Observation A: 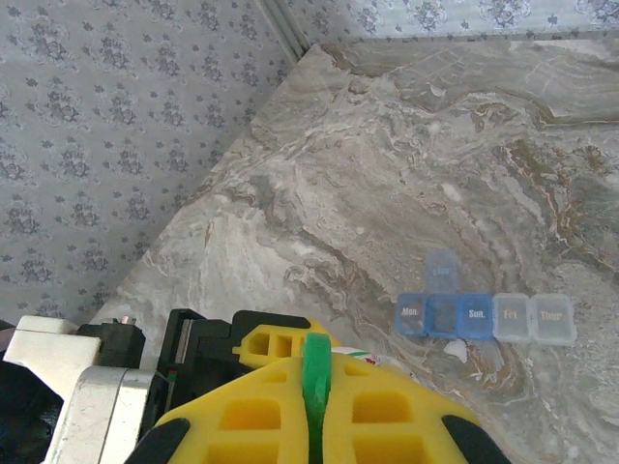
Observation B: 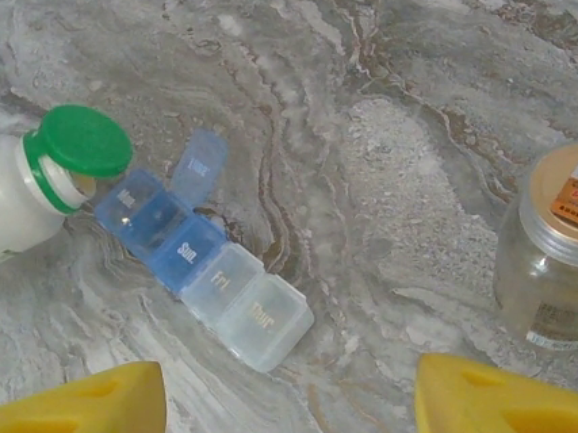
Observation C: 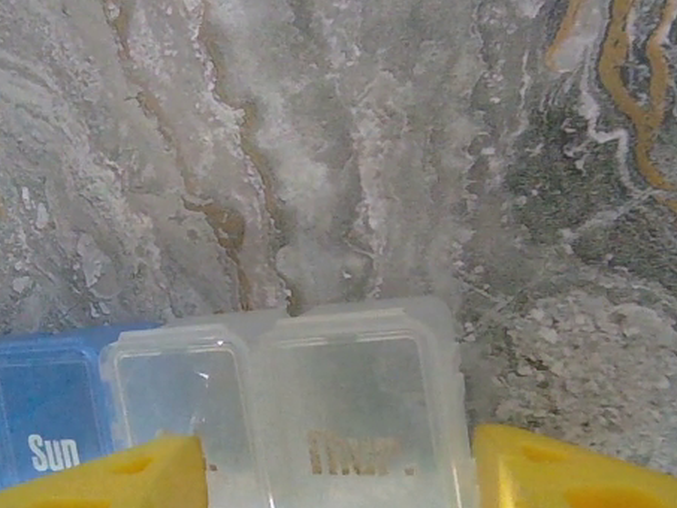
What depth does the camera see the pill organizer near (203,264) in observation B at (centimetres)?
approx. 27.0 cm
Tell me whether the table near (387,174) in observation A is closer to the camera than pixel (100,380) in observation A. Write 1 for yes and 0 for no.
0
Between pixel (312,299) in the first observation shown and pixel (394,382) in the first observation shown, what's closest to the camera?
pixel (394,382) in the first observation shown
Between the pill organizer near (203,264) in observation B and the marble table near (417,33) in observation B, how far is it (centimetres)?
approx. 20.7 cm
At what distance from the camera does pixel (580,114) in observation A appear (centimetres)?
approx. 40.5 cm
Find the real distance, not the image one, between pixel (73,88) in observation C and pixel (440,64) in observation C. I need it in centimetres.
approx. 7.6 cm
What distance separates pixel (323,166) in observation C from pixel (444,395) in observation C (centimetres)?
approx. 4.6 cm
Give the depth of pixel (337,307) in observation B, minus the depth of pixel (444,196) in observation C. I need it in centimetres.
16.7 cm
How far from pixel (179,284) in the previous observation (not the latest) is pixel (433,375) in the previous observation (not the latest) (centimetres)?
approx. 20.0 cm
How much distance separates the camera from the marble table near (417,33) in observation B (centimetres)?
approx. 34.3 cm
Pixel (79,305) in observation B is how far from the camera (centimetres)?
approx. 30.6 cm
